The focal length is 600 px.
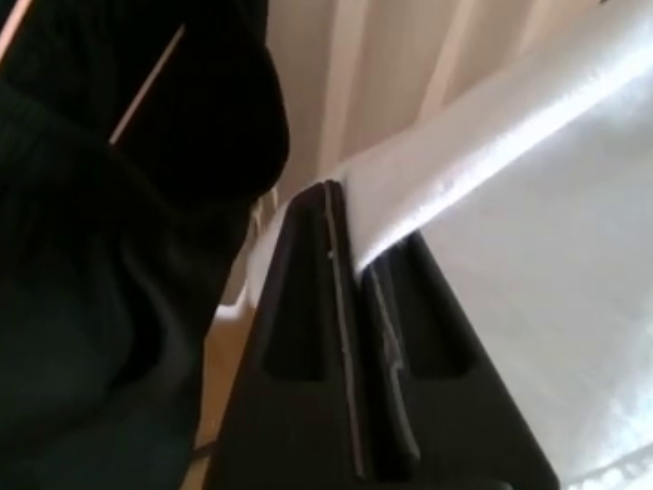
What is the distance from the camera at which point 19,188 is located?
0.23 meters

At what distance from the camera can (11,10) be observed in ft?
0.77

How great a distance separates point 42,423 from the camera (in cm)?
27.2

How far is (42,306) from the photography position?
0.26 meters

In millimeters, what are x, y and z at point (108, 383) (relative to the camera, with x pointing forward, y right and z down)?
(320, -121, 77)

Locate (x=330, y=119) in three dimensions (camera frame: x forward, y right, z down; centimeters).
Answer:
(102.1, 0.5, -21.9)

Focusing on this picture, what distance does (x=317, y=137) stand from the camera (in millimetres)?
1057

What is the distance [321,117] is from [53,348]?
31.39 inches

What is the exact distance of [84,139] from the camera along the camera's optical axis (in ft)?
0.75

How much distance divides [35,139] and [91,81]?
0.409 feet

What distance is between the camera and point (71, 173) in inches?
9.33

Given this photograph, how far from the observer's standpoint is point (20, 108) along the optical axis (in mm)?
209

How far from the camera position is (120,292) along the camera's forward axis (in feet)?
1.02

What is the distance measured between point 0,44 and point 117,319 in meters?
0.15

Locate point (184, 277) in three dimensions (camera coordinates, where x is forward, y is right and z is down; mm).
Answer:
(355, -87, 20)
